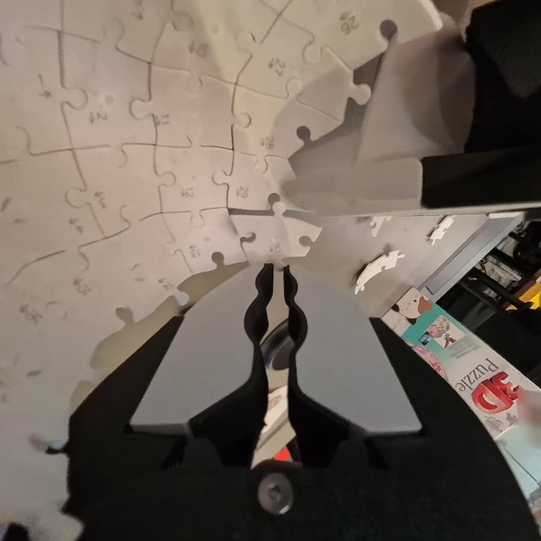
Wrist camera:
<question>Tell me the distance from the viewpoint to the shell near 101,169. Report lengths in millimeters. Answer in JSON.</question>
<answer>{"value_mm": 98}</answer>
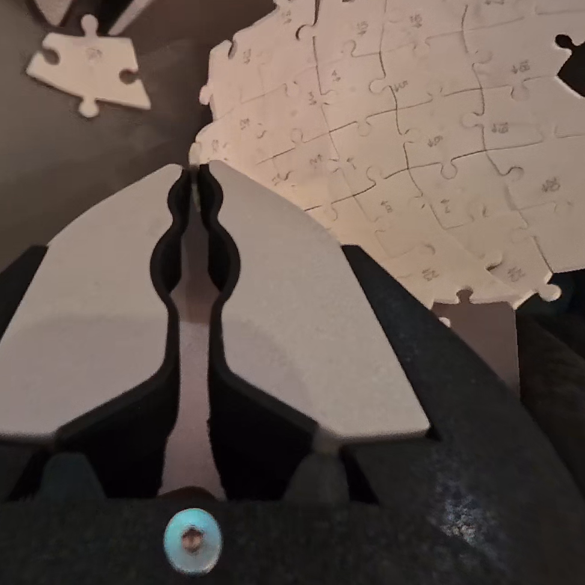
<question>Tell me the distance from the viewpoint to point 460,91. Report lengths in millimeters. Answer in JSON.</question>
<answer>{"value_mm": 177}</answer>
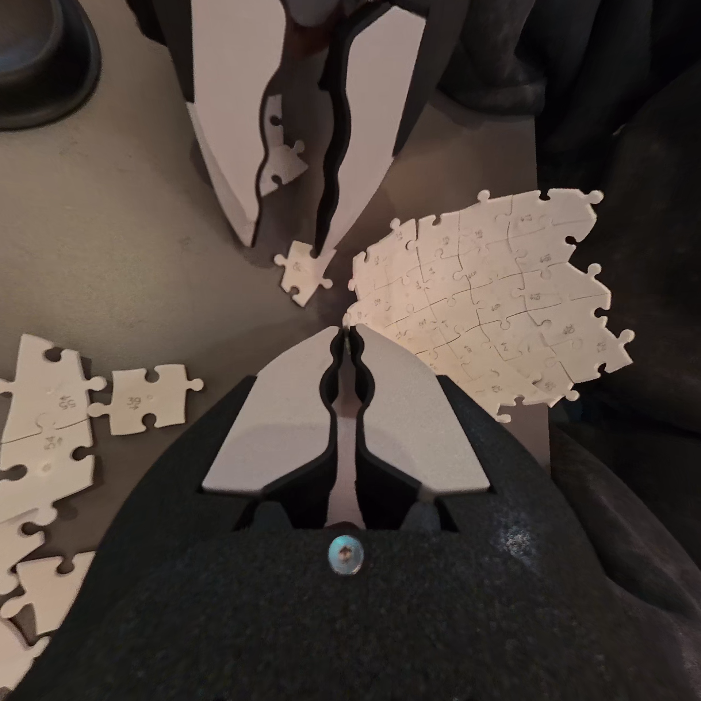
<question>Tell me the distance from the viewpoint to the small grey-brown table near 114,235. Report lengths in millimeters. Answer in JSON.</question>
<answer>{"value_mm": 132}</answer>
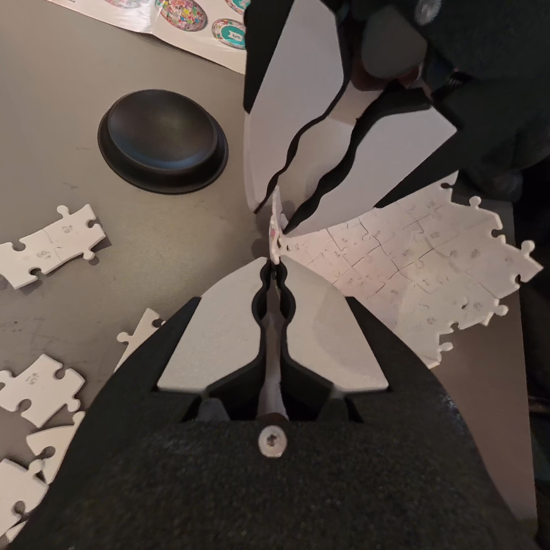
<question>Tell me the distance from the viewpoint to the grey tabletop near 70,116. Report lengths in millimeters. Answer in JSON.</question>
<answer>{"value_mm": 171}</answer>
